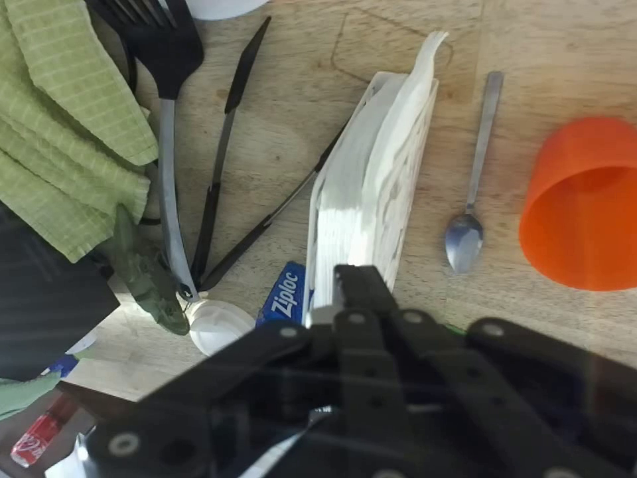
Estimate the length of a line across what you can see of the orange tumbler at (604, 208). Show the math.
True size ≈ 10.3 cm
Edge pixels: (604, 116), (604, 291)
Apparent size = 291 − 116 = 175 px
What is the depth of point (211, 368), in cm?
10.6
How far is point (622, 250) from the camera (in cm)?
27.1
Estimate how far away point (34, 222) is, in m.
0.46
